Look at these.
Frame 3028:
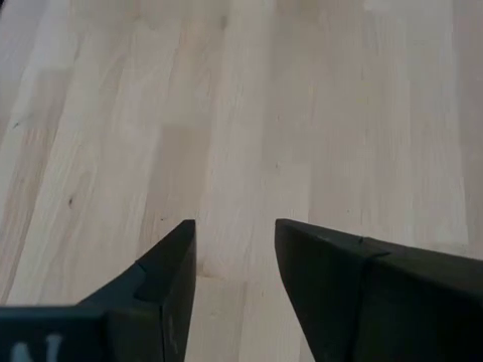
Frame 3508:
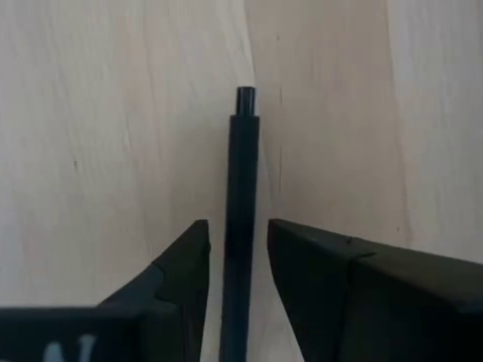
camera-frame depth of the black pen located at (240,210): 5 inches.
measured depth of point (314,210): 5 inches.
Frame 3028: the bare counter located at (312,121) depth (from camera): 13 inches.
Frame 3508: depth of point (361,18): 5 inches.
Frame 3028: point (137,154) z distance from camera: 11 inches.
